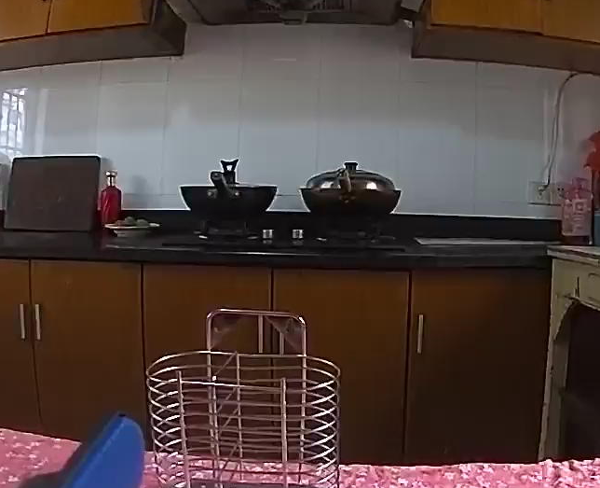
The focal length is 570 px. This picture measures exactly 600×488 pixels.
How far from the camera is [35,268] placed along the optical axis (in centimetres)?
158.9

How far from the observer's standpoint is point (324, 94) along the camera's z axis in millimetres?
2068

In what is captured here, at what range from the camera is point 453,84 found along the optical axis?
2.03 meters

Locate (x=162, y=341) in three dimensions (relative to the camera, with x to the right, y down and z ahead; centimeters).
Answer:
(-39.2, 26.9, 157.4)

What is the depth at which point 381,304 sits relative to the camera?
1524 millimetres

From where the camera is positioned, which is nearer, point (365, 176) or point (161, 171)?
point (365, 176)

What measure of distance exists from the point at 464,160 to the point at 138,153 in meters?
1.23

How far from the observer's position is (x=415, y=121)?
204.9 cm

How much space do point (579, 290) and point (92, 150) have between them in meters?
1.80

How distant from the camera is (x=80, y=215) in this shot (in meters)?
2.07

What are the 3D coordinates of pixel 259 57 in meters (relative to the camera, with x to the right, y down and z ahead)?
(-0.165, -0.698, 2.081)

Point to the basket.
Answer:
(244,441)

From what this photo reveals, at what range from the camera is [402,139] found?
2.06 m

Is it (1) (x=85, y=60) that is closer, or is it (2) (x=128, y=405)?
(2) (x=128, y=405)

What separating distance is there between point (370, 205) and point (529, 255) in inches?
19.75

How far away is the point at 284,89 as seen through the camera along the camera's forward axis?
207.8 cm

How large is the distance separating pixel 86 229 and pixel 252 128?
731mm
